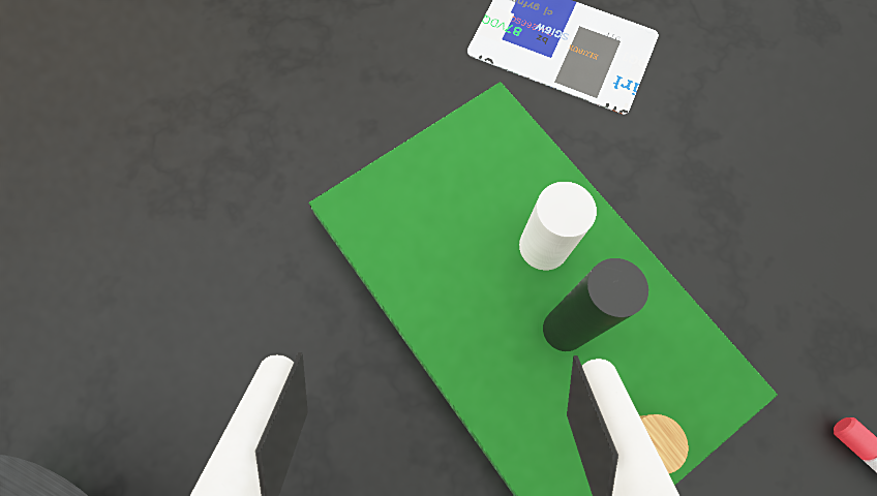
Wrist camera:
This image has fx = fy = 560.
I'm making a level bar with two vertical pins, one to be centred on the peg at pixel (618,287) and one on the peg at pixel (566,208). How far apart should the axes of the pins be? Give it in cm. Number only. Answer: 3.6
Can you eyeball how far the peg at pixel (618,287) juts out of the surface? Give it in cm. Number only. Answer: 6.9
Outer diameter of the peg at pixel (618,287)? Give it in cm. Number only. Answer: 1.8
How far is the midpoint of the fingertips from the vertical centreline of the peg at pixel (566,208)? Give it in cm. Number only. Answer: 8.0
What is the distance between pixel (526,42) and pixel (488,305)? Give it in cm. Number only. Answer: 14.2
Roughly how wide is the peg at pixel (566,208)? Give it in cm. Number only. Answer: 2.1
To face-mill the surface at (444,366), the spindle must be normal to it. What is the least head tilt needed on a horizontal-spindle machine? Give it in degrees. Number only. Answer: 90
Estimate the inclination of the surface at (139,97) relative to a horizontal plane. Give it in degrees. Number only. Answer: 0
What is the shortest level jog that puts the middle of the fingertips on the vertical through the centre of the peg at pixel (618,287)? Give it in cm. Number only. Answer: 6.0
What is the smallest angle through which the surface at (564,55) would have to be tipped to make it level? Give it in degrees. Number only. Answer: 0
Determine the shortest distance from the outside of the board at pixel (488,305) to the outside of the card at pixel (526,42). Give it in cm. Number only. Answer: 1.6
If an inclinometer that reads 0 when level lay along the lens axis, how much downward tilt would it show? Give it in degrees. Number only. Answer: 72
